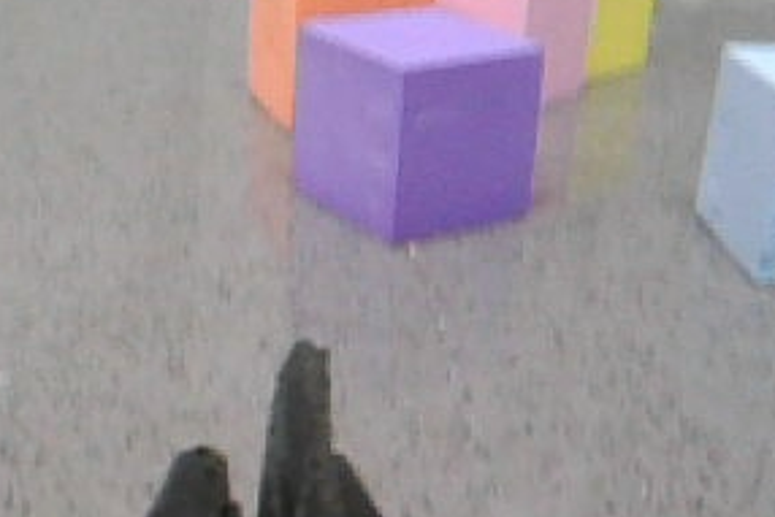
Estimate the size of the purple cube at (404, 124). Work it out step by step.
Physical size ≈ 8.2 cm
Edge pixels: (296, 119), (537, 131)
Size in the image = sqrt((537 - 296)^2 + (131 - 119)^2) = 241 px
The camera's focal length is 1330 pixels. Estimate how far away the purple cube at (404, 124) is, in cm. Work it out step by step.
Depth = focal length * physical size / size in the image = 1330 * 8.2 / 241 = 45.3 cm
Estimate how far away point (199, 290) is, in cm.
39.4
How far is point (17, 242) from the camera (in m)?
0.424
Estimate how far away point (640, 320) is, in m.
0.386
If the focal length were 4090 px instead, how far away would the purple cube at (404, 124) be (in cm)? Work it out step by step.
Depth = focal length * physical size / size in the image = 4090 * 8.2 / 241 = 139.2 cm
